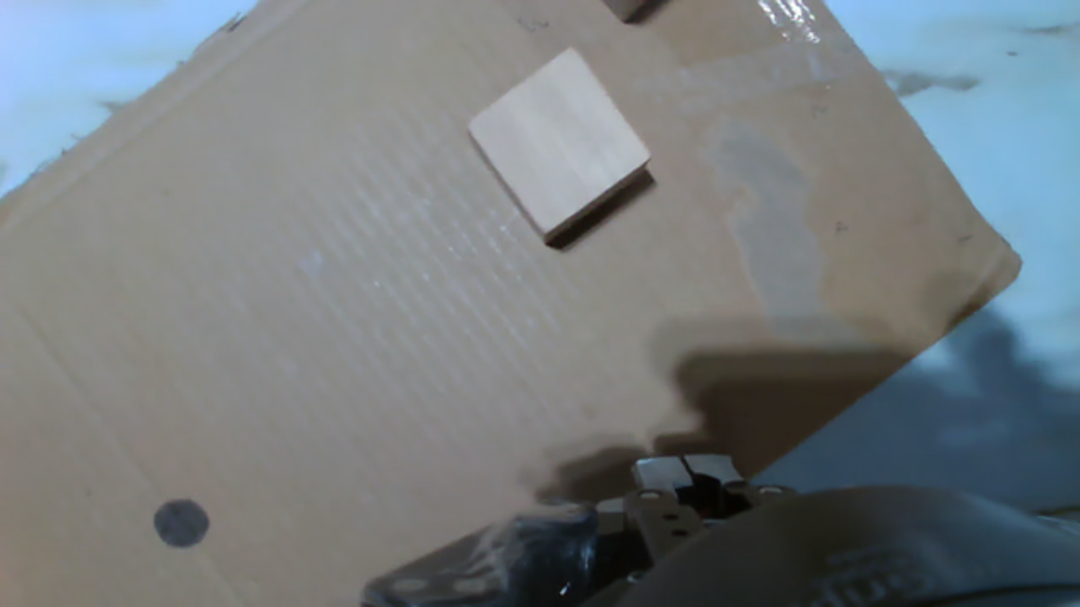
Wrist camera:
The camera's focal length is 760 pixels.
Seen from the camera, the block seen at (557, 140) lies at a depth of 27.5 centimeters.
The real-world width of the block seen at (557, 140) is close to 4.8 centimeters.
